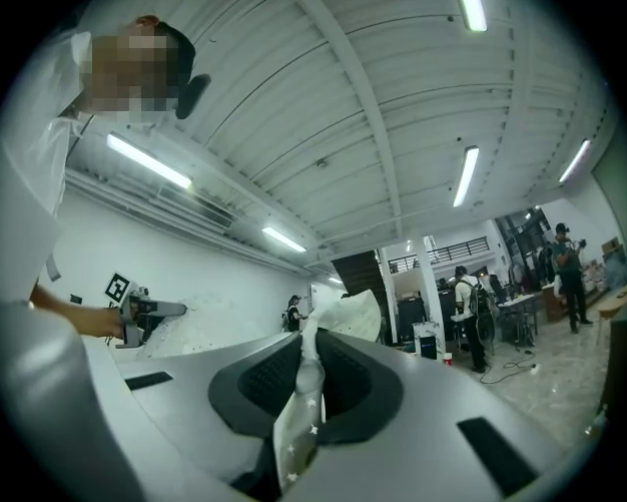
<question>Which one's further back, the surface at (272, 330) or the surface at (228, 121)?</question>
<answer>The surface at (272, 330)</answer>
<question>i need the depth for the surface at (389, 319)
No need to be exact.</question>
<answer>About 319 cm</answer>
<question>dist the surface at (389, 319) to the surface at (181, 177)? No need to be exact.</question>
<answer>About 450 cm</answer>
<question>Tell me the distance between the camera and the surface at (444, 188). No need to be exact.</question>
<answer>About 202 cm</answer>
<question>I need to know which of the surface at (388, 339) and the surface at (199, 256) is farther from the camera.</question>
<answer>The surface at (388, 339)</answer>
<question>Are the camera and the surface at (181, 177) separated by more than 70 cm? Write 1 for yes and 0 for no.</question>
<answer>1</answer>
